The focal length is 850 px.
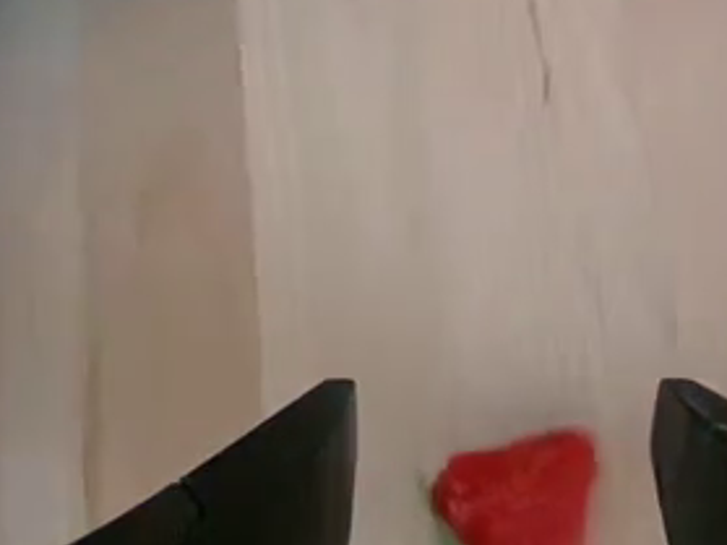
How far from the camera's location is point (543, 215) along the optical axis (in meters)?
0.179

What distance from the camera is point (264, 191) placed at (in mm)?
205

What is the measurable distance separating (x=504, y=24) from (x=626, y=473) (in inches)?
3.98

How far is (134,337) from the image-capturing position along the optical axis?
0.214 meters

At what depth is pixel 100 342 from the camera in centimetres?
21.7

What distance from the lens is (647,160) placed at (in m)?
0.172

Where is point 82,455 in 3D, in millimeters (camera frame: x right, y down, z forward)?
(-69, 45, 215)

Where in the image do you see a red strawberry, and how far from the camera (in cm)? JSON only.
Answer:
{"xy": [519, 512], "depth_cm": 16.6}

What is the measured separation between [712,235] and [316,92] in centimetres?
9.7

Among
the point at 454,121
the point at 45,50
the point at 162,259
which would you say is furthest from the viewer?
the point at 45,50

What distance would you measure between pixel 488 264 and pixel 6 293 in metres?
0.130

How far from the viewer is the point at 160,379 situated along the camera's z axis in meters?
0.209

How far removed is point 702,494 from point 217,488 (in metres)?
0.050

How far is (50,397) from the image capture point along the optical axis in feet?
0.724

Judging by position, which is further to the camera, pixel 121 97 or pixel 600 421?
pixel 121 97

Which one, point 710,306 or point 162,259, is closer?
point 710,306

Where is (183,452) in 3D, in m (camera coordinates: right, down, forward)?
(-0.042, 0.043, 0.205)

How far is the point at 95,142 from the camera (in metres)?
0.226
